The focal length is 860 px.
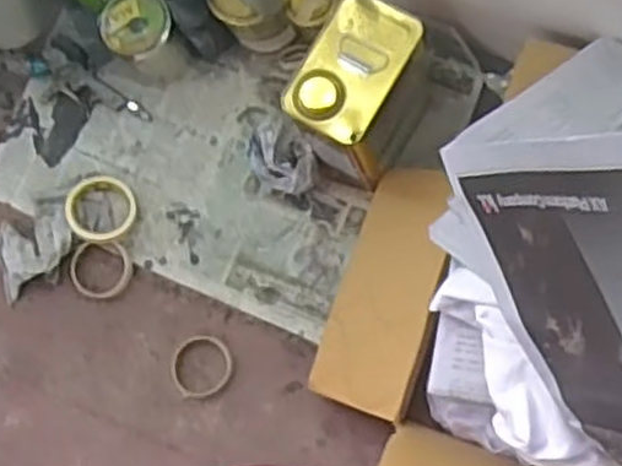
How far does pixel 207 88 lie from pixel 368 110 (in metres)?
0.388

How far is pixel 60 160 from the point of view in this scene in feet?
4.338

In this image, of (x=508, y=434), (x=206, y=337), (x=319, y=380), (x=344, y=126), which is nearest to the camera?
(x=508, y=434)

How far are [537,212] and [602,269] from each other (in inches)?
2.62

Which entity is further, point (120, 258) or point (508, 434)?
point (120, 258)

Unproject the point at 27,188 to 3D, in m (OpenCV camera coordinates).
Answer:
(-0.420, -0.066, 1.324)

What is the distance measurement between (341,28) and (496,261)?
40.3 cm

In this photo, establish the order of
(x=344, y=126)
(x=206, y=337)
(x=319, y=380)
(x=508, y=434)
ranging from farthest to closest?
1. (x=206, y=337)
2. (x=319, y=380)
3. (x=344, y=126)
4. (x=508, y=434)

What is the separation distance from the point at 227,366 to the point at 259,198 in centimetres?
24.4

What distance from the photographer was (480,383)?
897 mm

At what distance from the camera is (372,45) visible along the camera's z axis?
0.995 m

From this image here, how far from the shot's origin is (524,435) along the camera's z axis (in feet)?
2.693

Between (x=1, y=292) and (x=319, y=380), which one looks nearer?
(x=319, y=380)

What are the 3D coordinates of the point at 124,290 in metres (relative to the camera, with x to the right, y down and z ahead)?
(-0.270, 0.084, 1.275)

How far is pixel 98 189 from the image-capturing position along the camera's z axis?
1288 mm

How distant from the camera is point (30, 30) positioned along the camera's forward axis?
1225 mm

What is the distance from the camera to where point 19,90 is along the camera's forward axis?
4.441ft

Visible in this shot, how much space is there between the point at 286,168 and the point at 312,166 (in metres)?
0.037

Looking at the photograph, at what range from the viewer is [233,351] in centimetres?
121.4

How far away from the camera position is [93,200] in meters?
1.283

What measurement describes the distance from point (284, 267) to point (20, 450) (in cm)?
47.2

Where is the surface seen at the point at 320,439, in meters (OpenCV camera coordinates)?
(0.013, 0.286, 1.182)
